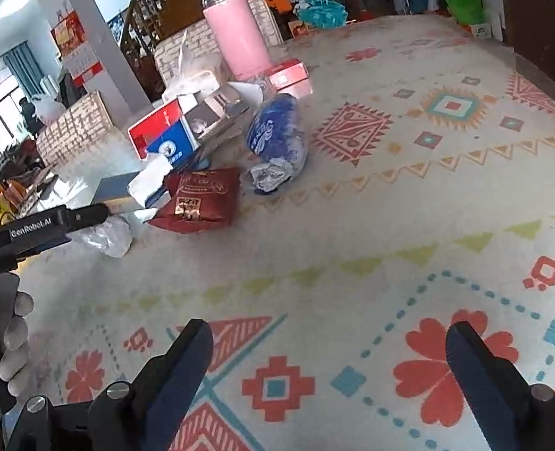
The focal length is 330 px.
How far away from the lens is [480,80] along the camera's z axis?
25.4cm

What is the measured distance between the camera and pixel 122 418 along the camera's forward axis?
0.199 feet

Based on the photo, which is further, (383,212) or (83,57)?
(83,57)

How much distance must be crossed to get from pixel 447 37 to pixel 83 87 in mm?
3210

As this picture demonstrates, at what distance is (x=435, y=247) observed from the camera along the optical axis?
15.7 cm

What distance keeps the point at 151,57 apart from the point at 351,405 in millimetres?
4084

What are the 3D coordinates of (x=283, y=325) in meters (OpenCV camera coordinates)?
(0.002, 0.052, 0.166)

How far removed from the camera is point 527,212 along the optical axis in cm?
14.3

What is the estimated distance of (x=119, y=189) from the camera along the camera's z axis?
0.964 ft

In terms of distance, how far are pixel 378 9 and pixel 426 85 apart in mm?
4100

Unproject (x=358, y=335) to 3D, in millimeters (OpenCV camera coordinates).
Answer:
(37, 52, 144)

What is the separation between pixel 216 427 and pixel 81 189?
533 mm

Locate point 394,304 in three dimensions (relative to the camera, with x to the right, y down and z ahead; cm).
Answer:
(5.6, 3.8, 14.7)

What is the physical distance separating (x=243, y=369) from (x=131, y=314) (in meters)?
0.115

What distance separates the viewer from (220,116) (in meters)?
0.270

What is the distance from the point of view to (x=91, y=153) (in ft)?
2.293

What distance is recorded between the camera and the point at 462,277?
139mm

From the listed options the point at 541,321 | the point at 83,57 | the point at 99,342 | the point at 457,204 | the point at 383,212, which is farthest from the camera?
the point at 83,57

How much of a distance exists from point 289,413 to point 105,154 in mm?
636

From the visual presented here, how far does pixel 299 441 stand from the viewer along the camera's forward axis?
0.391 feet

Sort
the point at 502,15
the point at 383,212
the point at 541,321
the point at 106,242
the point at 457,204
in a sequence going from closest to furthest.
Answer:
the point at 541,321, the point at 457,204, the point at 383,212, the point at 106,242, the point at 502,15

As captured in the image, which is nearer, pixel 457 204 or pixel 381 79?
pixel 457 204

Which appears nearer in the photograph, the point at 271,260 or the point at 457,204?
the point at 457,204
